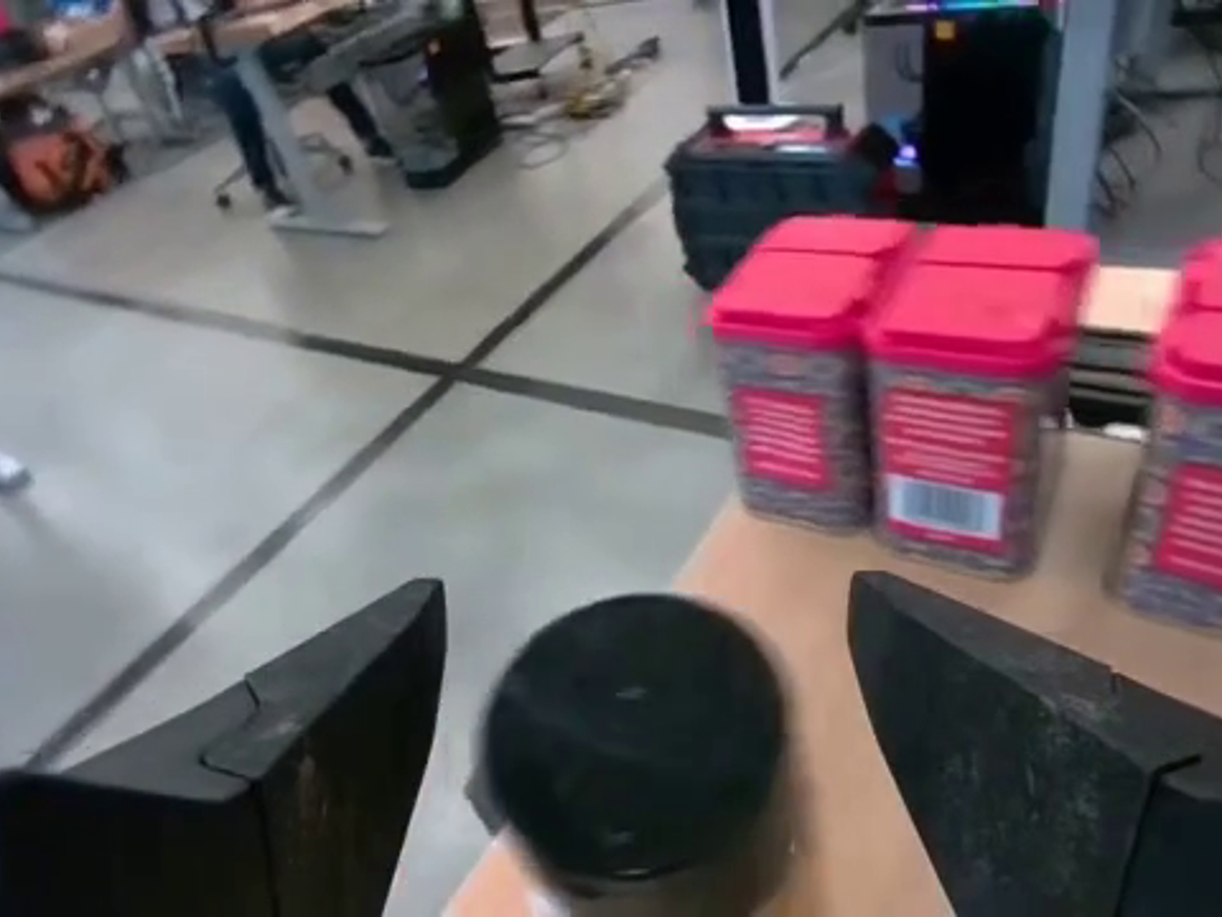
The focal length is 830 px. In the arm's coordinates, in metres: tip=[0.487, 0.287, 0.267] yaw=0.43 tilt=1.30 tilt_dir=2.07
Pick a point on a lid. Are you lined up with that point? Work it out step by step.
Lid: pixel (632, 739)
Going straight down, the gripper lands at: (674, 683)
Offset right in the image ≈ -0.007 m
Offset up in the image ≈ -0.008 m
Image right, in the arm's axes = (cos(yaw), sin(yaw)) = (cos(0.43), sin(0.43)) = (0.909, 0.417)
Image up, in the arm's axes = (-sin(yaw), cos(yaw)) = (-0.417, 0.909)
Move = offset right * image right + offset up * image up = -0.007 * (0.909, 0.417) + (-0.008) * (-0.417, 0.909) = (-0.003, -0.010) m
Target = tip + move = (0.487, 0.287) + (-0.003, -0.010) = (0.484, 0.277) m
Distance to move = sqrt((-0.003)^2 + (-0.010)^2) = 0.010 m
Lined up (within 0.02 m)? 0.010 < 0.02, so yes
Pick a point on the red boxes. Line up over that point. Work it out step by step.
Red boxes: pixel (953, 383)
Going straight down, the gripper lands at: (674, 683)
Offset right in the image ≈ 0.077 m
Offset up in the image ≈ 0.109 m
Image right, in the arm's axes = (cos(yaw), sin(yaw)) = (cos(0.43), sin(0.43)) = (0.909, 0.417)
Image up, in the arm's axes = (-sin(yaw), cos(yaw)) = (-0.417, 0.909)
Move = offset right * image right + offset up * image up = 0.077 * (0.909, 0.417) + 0.109 * (-0.417, 0.909) = (0.025, 0.131) m
Target = tip + move = (0.487, 0.287) + (0.025, 0.131) = (0.512, 0.418) m
Distance to move = sqrt(0.025^2 + 0.131^2) = 0.133 m
Already lined up (within 0.02 m)? 0.133 >= 0.02, so no
